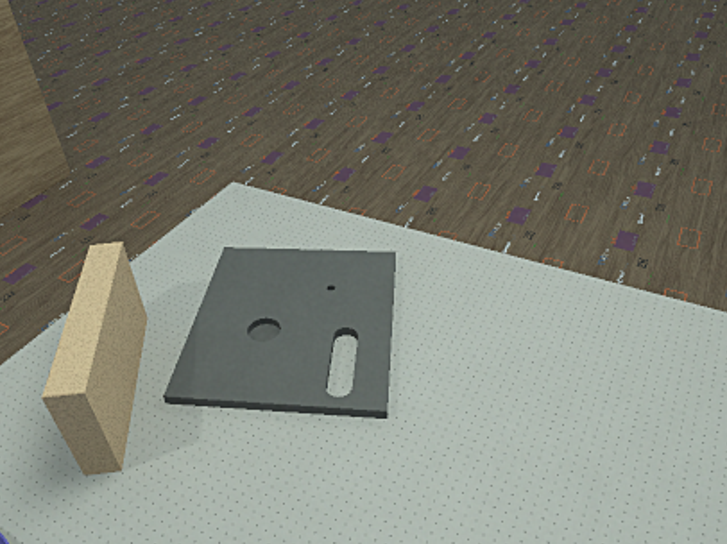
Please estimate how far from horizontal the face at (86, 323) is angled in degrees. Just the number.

0

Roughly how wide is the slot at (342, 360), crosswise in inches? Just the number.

1

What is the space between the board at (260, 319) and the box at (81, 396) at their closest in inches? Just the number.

1

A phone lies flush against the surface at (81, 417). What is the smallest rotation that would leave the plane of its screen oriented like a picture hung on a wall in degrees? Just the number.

0

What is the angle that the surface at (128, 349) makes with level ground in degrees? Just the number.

90

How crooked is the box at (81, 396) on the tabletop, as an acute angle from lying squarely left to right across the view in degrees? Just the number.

81

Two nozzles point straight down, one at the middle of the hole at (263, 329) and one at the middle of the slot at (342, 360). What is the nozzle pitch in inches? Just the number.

3

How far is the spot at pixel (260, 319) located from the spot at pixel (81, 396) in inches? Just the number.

8

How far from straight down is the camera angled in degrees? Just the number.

51

